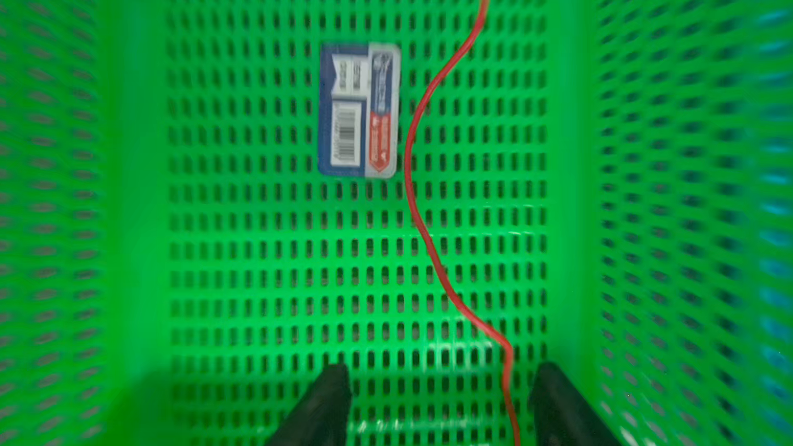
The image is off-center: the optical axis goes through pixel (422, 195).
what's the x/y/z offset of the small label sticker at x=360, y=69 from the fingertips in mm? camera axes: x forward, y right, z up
(56, -32, 98)
